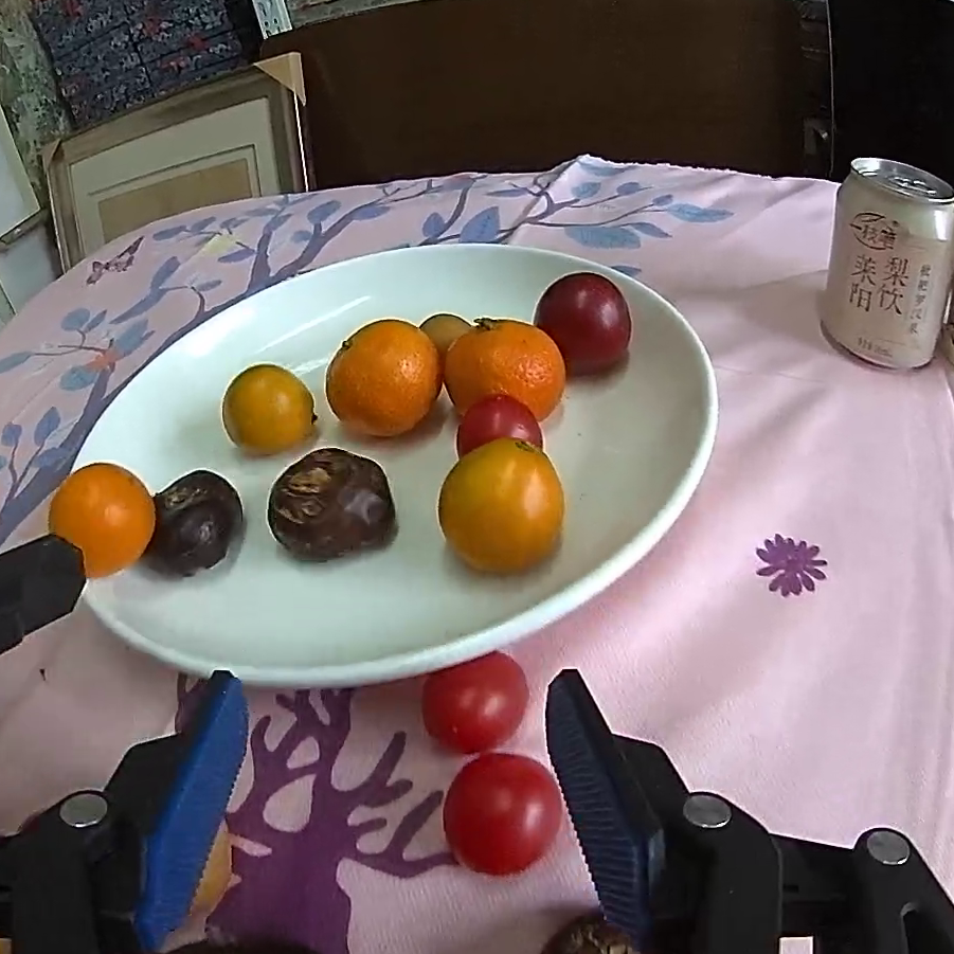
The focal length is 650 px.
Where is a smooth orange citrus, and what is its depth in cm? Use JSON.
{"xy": [385, 373], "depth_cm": 23.4}
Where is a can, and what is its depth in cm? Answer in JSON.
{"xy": [898, 215], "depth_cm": 19.1}
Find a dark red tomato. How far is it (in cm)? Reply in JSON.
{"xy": [503, 808], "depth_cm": 14.0}
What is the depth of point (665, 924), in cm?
6.3
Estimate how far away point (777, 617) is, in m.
0.178
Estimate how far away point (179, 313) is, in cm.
40.1
